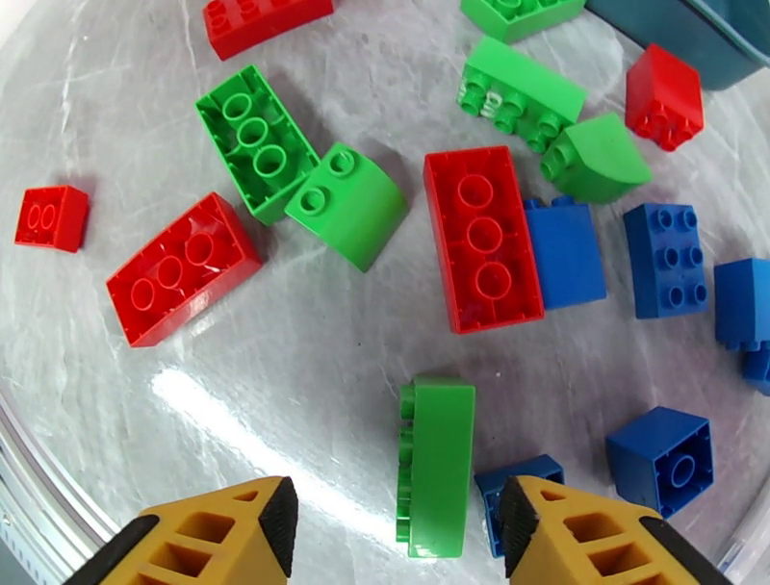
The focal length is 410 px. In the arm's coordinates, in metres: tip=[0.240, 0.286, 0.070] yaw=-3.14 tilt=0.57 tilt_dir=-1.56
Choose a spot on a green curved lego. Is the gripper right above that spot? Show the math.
Green curved lego: pixel (348, 202)
Going straight down, the gripper lands at: (403, 455)
Gap right in the image ~ -0.017 m
Gap up in the image ~ 0.083 m
Image right, in the arm's axes = (cos(yaw), sin(yaw)) = (cos(-3.14), sin(-3.14)) = (-1.000, -0.002)
Image up, in the arm's axes = (-sin(yaw), cos(yaw)) = (0.002, -1.000)
Move = gap right * image right + gap up * image up = -0.017 * (-1.000, -0.002) + 0.083 * (0.002, -1.000) = (0.017, -0.083) m
Goal = tip + move = (0.240, 0.286) + (0.017, -0.083) = (0.257, 0.203) m
Length of the move = sqrt(0.017**2 + (-0.083)**2) = 0.085 m
Lined up (within 0.02 m)? 0.085 >= 0.02, so no
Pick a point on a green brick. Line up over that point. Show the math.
Green brick: pixel (439, 405)
Going straight down, the gripper lands at: (403, 455)
Gap right in the image ~ 0.012 m
Gap up in the image ~ 0.017 m
Image right, in the arm's axes = (cos(yaw), sin(yaw)) = (cos(-3.14), sin(-3.14)) = (-1.000, -0.002)
Image up, in the arm's axes = (-sin(yaw), cos(yaw)) = (0.002, -1.000)
Move = gap right * image right + gap up * image up = 0.012 * (-1.000, -0.002) + 0.017 * (0.002, -1.000) = (-0.012, -0.017) m
Goal = tip + move = (0.240, 0.286) + (-0.012, -0.017) = (0.228, 0.269) m
Length of the move = sqrt((-0.012)**2 + (-0.017)**2) = 0.021 m
Lined up to begin with (within 0.02 m)? 0.021 >= 0.02, so no
